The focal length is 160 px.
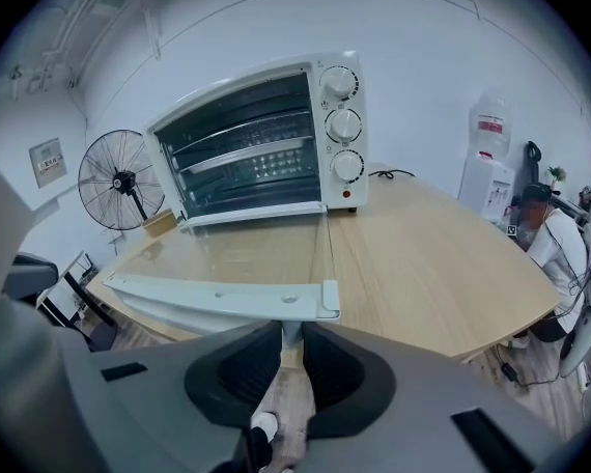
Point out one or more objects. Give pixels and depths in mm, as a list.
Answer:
- bar [216, 295]: 113 mm

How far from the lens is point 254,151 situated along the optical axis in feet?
0.881

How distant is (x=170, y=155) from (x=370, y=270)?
44.0 cm

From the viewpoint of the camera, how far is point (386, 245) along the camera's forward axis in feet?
0.685

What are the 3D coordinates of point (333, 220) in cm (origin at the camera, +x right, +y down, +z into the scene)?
(7.1, -3.1, 29.1)

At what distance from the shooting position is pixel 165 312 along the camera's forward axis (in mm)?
129

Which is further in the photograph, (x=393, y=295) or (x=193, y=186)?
(x=193, y=186)

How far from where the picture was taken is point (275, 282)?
0.181 m

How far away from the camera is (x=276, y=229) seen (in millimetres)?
290

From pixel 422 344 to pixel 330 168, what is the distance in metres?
0.251

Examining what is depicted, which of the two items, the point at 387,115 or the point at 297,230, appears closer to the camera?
the point at 297,230

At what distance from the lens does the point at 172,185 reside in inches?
11.51

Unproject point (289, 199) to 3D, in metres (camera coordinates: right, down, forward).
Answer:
(-0.011, -0.071, 0.298)

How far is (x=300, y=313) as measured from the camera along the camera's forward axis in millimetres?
97

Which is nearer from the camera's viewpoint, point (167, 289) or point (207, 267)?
point (167, 289)

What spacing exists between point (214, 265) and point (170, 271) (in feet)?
0.291

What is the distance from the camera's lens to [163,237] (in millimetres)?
370

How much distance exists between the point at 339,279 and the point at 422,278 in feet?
0.324
